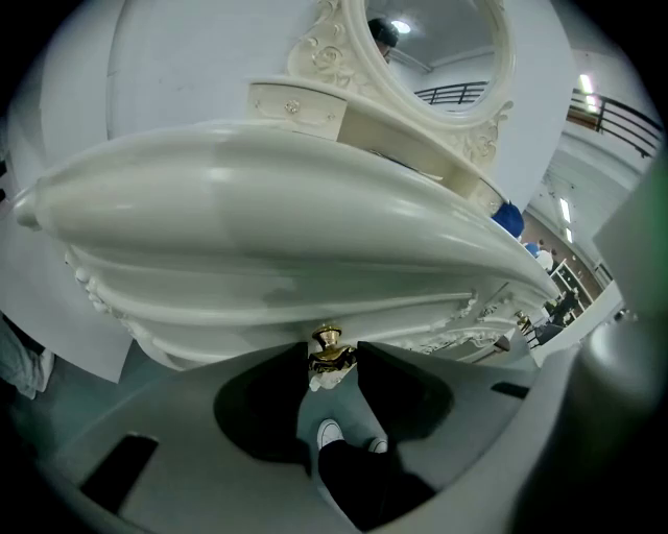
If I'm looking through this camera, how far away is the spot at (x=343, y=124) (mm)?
244
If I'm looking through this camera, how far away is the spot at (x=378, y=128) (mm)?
261
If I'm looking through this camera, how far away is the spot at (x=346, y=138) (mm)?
284
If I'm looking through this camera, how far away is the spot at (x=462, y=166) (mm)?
288
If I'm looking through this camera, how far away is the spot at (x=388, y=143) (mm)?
306
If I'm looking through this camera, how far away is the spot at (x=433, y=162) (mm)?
324
